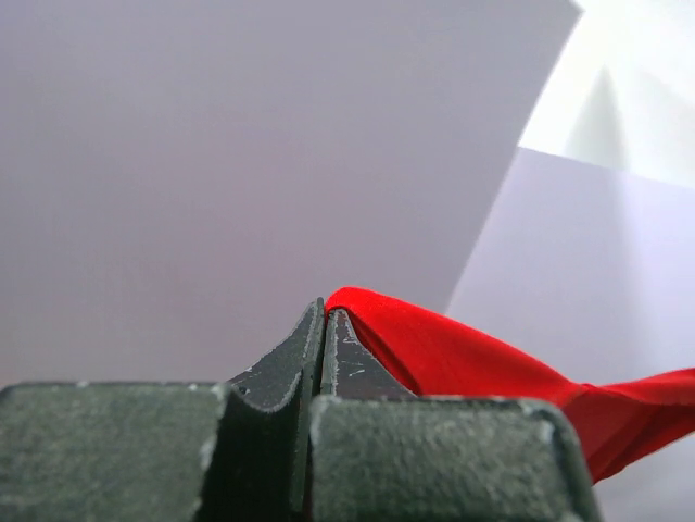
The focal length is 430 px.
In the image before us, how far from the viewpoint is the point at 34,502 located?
29 millimetres

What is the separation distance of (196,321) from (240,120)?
0.391m

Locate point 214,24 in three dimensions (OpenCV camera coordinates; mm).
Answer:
(-204, -371, 654)

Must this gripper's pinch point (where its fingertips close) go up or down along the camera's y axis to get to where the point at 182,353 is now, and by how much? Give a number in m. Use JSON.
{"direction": "down", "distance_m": 0.162}

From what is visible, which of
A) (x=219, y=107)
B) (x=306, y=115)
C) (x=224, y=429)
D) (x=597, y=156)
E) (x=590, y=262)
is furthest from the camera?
(x=597, y=156)

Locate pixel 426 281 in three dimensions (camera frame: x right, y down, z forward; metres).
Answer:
(0.210, 0.045, 1.114)

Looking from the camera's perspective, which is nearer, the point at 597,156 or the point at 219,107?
the point at 219,107

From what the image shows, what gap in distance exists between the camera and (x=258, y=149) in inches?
30.15

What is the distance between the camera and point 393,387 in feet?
0.265

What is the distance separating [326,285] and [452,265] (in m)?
0.381

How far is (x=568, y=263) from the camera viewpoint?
982 millimetres

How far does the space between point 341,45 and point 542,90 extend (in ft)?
1.944

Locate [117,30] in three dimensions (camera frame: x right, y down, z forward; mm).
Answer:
(-325, -332, 599)

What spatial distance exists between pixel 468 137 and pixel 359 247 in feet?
1.214

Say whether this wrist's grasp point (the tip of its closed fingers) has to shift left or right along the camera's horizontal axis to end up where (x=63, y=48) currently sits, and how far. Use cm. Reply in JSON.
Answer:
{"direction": "left", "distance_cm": 38.2}

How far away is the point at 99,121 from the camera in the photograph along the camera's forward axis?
0.631 meters

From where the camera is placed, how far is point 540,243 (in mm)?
1046

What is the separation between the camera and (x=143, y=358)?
0.809 meters

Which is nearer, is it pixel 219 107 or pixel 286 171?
pixel 219 107

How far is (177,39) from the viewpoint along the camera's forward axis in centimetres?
63.8

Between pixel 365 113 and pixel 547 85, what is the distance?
0.554m

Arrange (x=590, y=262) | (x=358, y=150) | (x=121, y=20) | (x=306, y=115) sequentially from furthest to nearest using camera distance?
1. (x=590, y=262)
2. (x=358, y=150)
3. (x=306, y=115)
4. (x=121, y=20)

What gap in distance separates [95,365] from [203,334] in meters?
0.196

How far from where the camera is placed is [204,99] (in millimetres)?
690

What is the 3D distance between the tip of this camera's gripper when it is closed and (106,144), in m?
0.647

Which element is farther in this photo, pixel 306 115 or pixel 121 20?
pixel 306 115

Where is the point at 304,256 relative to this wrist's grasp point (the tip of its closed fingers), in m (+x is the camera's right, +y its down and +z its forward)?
(-0.081, -0.034, 0.750)
